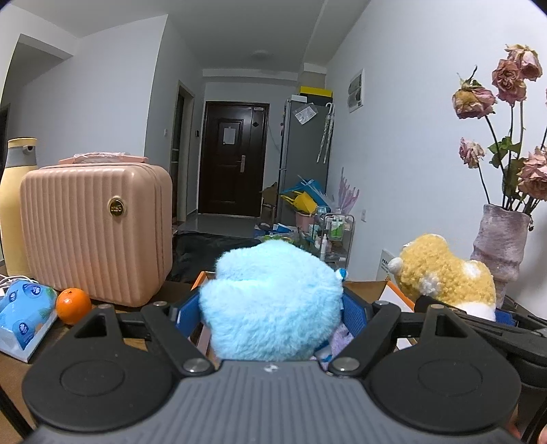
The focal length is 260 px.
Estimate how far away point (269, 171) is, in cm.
468.9
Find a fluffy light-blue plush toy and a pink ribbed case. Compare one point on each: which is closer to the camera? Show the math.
Fluffy light-blue plush toy: at (272, 302), depth ~ 12.1 cm
Pink ribbed case: at (80, 242), depth ~ 33.0 cm
Compare the depths: 12.1 < 33.0
Answer: fluffy light-blue plush toy
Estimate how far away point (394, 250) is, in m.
1.314
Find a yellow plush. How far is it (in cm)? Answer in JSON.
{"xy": [426, 268], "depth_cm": 17.0}
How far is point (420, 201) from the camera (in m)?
1.076
